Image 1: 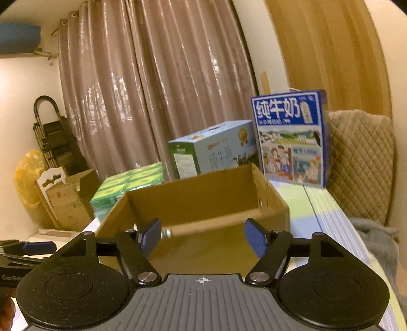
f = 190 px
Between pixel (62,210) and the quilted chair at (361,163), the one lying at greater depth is pixel (62,210).
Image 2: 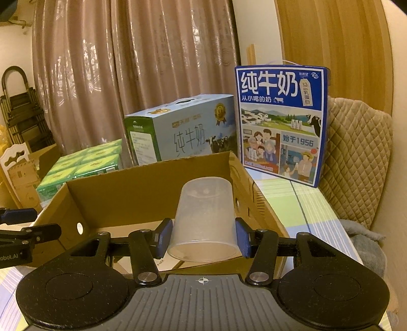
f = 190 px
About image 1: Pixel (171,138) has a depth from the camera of 154 centimetres.
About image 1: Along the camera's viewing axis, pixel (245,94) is 135 centimetres out.
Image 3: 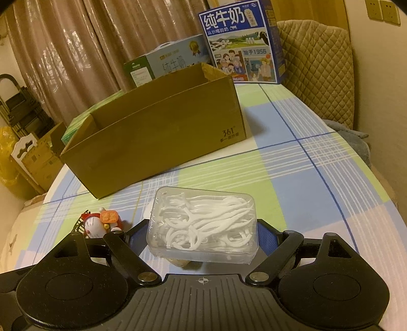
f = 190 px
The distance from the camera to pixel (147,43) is 119 centimetres.
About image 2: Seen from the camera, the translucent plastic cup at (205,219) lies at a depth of 12 centimetres.
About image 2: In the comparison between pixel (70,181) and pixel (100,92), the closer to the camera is pixel (70,181).
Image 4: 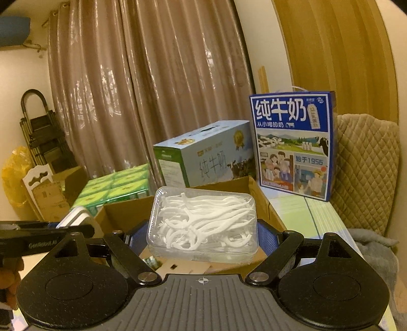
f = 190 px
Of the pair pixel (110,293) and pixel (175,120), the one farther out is pixel (175,120).
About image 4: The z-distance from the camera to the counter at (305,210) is 43 centimetres.
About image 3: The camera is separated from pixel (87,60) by 118 centimetres.
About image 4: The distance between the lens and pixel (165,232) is 12 centimetres.
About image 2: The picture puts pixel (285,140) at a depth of 42 centimetres.
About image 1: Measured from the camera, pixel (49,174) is 121 centimetres away.
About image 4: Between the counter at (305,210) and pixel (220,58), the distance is 119 centimetres.
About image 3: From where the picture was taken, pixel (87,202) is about 37 centimetres away.
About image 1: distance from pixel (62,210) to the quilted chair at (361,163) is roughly 175 centimetres
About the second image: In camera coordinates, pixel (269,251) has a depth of 7 centimetres.
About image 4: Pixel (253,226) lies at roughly 12 centimetres from the camera.
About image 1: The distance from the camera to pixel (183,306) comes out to 4 centimetres.
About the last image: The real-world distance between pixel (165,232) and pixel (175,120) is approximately 140 centimetres.
